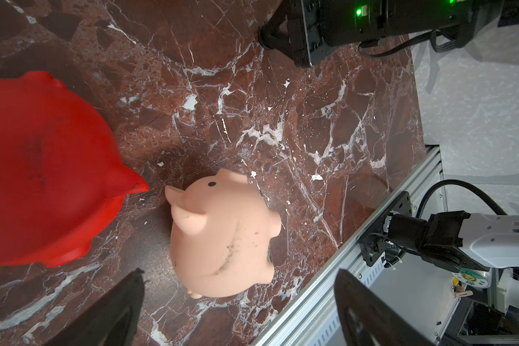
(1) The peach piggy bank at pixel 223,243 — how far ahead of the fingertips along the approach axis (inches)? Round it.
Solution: 2 inches
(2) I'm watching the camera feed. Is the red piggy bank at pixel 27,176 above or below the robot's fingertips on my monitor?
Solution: Above
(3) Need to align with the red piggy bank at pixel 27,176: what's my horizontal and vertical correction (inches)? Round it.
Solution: 5 inches left, then 1 inch up
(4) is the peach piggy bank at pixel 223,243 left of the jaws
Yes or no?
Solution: Yes
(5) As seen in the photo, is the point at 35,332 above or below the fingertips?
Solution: Below
